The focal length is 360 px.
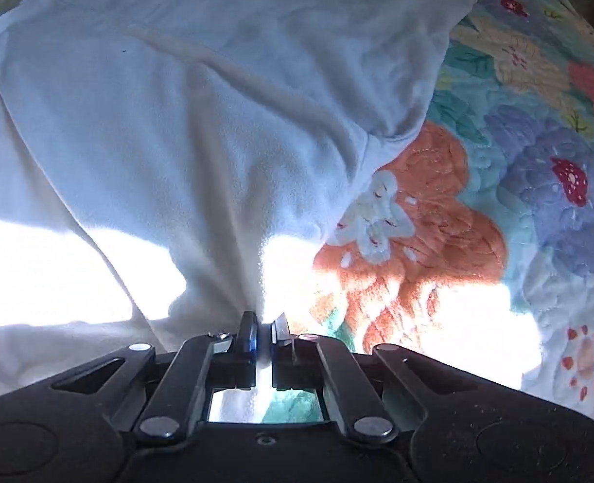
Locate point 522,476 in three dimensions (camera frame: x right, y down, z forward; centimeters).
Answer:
(3.7, 3.7, 4.0)

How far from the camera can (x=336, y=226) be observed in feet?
0.639

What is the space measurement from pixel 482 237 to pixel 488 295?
0.037 metres

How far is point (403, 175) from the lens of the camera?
0.219 meters

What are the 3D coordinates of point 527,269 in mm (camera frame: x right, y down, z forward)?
(147, 18, 197)

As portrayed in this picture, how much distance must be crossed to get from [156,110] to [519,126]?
0.287 meters

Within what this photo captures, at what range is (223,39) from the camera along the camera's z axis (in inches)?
9.99

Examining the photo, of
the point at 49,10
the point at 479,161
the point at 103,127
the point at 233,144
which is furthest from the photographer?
the point at 49,10

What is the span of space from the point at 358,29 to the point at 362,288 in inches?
9.07

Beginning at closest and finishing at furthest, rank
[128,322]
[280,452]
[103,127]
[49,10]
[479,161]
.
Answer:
[280,452], [128,322], [103,127], [479,161], [49,10]

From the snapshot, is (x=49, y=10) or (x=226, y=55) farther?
(x=49, y=10)

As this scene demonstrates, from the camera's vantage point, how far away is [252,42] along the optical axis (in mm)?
254

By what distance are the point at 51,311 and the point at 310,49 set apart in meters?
0.251

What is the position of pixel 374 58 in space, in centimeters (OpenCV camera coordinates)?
(6.4, -14.4, 25.8)

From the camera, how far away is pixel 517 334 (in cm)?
17.2

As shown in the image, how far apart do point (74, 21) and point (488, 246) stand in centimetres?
40.4

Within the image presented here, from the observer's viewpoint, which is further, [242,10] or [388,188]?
[242,10]

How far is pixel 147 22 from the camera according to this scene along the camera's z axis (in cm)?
26.2

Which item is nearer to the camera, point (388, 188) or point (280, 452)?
point (280, 452)

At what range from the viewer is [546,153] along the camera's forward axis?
24.3 centimetres

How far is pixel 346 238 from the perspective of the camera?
197 millimetres

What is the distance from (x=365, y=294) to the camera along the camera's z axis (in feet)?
0.594

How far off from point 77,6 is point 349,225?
1.195 feet
